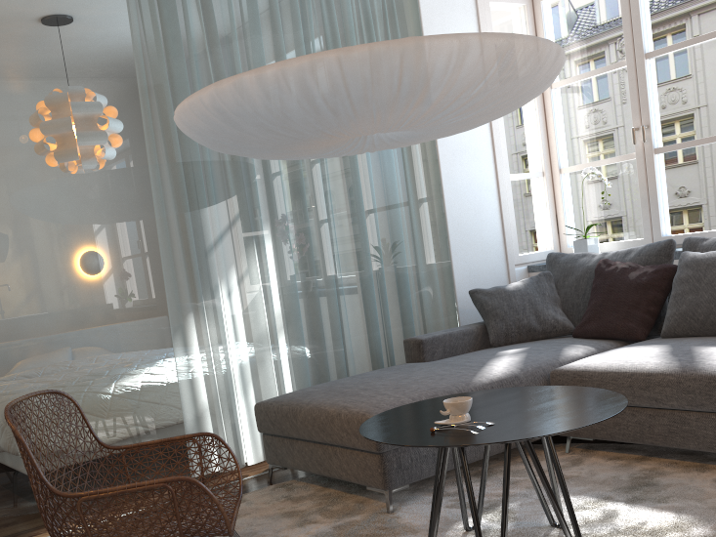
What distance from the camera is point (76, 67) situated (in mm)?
3910

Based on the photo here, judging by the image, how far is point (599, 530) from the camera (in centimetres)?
283

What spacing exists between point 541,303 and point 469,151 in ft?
3.60

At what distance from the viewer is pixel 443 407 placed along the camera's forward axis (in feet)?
9.66

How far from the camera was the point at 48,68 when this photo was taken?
383 centimetres

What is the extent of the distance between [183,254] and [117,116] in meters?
0.69

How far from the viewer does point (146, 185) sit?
406 centimetres

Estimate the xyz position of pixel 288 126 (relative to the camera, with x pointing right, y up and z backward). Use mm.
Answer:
(-233, 471, -2948)

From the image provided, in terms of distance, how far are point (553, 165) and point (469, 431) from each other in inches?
137

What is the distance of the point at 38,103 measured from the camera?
3.80m

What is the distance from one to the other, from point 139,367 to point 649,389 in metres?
2.24

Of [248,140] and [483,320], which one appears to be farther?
[483,320]

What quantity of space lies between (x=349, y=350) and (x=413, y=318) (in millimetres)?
486

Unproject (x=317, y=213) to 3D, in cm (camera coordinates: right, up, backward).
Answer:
(-21, 29, -462)

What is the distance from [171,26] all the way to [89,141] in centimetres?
71

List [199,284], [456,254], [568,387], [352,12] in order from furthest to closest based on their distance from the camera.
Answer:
[456,254] > [352,12] > [199,284] > [568,387]

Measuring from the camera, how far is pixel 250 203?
4381 millimetres

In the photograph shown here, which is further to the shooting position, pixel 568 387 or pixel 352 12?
pixel 352 12

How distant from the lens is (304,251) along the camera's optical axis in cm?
455

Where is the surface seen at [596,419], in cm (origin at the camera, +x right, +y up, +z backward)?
(68, -43, -246)

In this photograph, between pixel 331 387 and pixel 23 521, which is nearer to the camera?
pixel 23 521

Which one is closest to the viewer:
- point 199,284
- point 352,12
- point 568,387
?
point 568,387

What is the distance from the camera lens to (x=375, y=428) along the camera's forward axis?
2.75m
